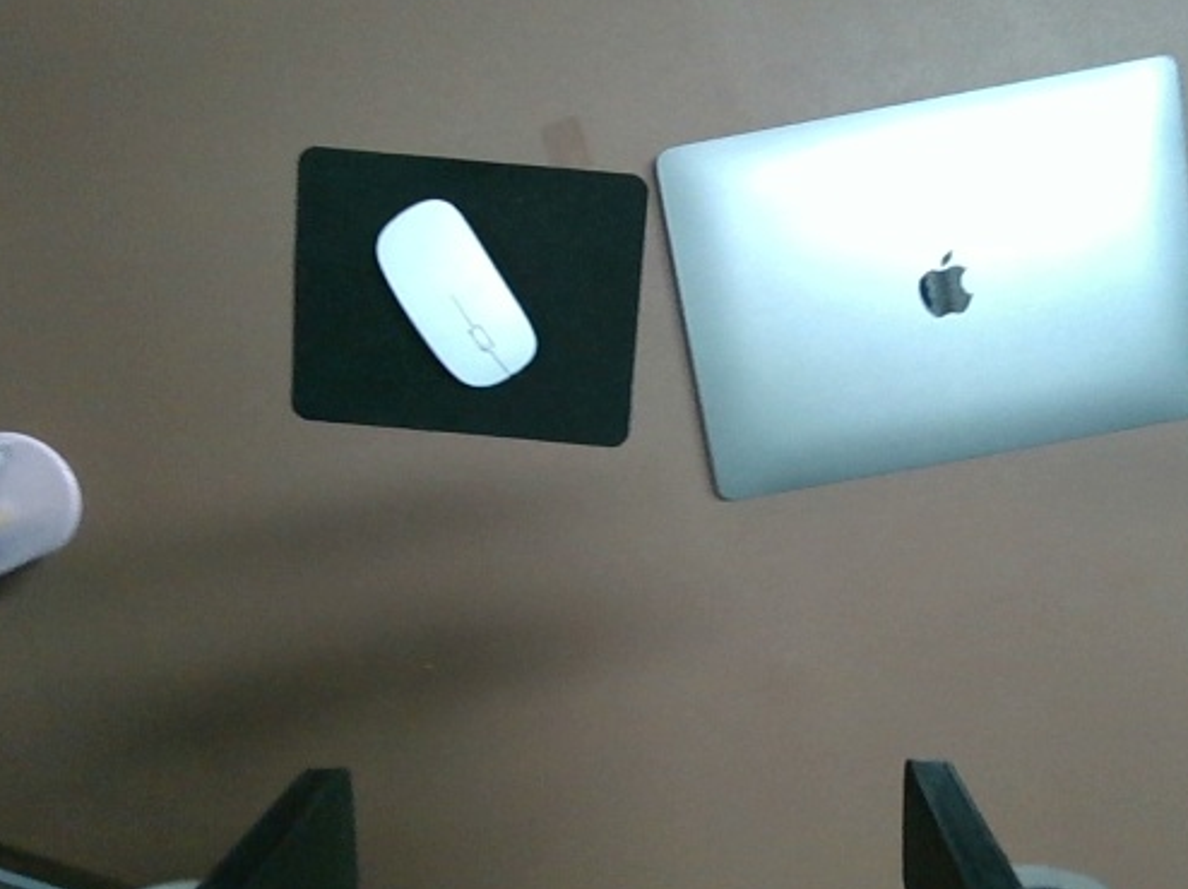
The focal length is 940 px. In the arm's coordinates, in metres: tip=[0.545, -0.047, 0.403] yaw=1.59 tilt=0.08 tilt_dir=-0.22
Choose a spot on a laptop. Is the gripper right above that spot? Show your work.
Laptop: pixel (939, 279)
Spot straight below the gripper: (689, 421)
Error right in the picture ≈ 0.148 m
Error up in the picture ≈ 0.083 m
Picture right, in the arm's axes = (cos(yaw), sin(yaw)) = (cos(1.59), sin(1.59)) = (-0.019, 1.000)
Picture up, in the arm's axes = (-sin(yaw), cos(yaw)) = (-1.000, -0.019)
Move = error right × picture right + error up × picture up = 0.148 × (-0.019, 1.000) + 0.083 × (-1.000, -0.019) = (-0.086, 0.146) m
Goal = tip + move = (0.545, -0.047) + (-0.086, 0.146) = (0.459, 0.099) m
Distance to move = √((-0.086)² + 0.146²) = 0.169 m
Lined up (within 0.02 m)? 0.169 ≥ 0.02, so no
